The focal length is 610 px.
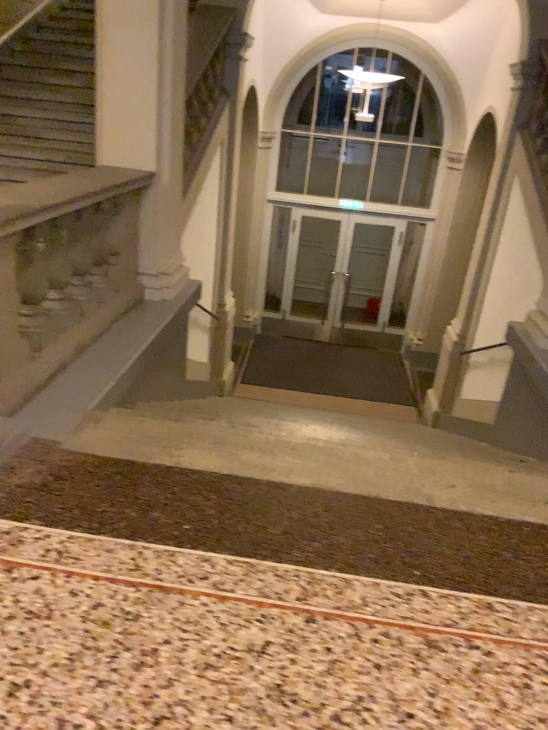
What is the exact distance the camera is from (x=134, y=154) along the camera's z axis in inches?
159

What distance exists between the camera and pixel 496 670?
1696mm

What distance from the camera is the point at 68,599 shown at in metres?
1.78

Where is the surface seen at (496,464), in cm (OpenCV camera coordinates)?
(104, 50, 282)

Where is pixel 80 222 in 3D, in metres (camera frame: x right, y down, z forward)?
(-1.11, -0.77, 3.49)

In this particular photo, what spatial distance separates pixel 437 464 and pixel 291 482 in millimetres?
696

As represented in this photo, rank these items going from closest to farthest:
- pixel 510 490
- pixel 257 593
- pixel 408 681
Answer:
1. pixel 408 681
2. pixel 257 593
3. pixel 510 490

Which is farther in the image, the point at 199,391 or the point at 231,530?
the point at 199,391

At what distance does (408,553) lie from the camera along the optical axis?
2.10 m

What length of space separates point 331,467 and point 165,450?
696mm

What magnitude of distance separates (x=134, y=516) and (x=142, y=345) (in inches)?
62.6

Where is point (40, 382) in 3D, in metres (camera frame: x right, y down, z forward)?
(-1.10, 0.12, 2.88)

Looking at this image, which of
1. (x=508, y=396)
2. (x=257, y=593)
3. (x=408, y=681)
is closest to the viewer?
(x=408, y=681)

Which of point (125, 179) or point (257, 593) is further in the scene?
point (125, 179)

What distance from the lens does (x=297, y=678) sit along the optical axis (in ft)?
5.27

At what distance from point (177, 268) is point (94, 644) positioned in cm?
341

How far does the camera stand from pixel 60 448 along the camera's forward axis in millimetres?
2475

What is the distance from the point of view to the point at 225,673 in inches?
63.1

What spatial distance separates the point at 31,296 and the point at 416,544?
2.02 meters

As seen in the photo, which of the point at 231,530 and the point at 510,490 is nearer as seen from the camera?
the point at 231,530

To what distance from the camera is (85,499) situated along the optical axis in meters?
2.20

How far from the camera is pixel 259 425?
3070 mm

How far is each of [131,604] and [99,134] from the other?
10.8 feet
